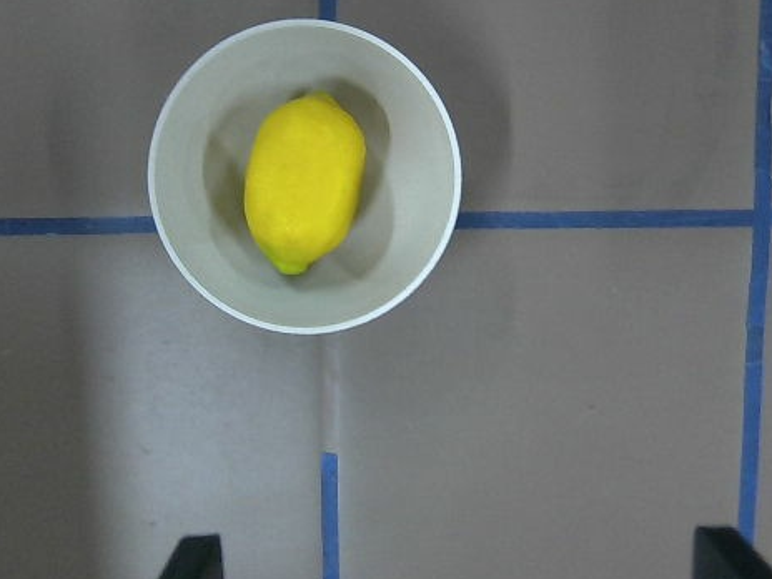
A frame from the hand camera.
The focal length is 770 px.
Considering true physical size, which is larger: the bowl near [272, 62] or the lemon?
Options: the lemon | the bowl
=> the bowl
What should the robot do to move the bowl near [272, 62] to where the lemon near [310, 148] is? Give the distances along the camera's left/right, up/down and forward/back.
Options: 2.0 centimetres to the right, 4.5 centimetres down and 0.9 centimetres back | 2.0 centimetres to the left, 4.5 centimetres down and 0.9 centimetres back | 2.0 centimetres to the left, 4.5 centimetres up and 0.9 centimetres back | 2.0 centimetres to the right, 4.5 centimetres up and 0.9 centimetres back
=> 2.0 centimetres to the right, 4.5 centimetres down and 0.9 centimetres back
